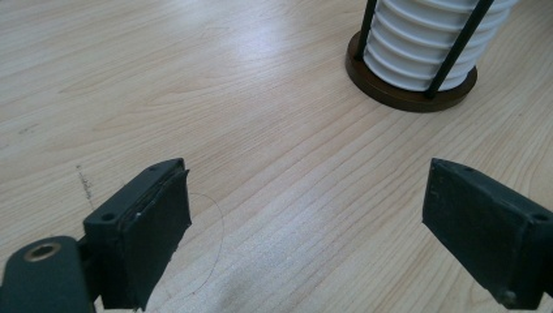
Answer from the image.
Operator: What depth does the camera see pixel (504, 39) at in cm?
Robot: 27.5
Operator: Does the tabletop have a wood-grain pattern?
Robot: Yes, the tabletop has a light wood-grain pattern.
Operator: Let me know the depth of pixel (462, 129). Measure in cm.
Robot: 21.0
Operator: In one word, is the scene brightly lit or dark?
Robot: Bright
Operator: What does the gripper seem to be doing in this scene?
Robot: Hovering open over a table
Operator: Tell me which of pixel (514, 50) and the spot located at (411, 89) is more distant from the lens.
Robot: pixel (514, 50)
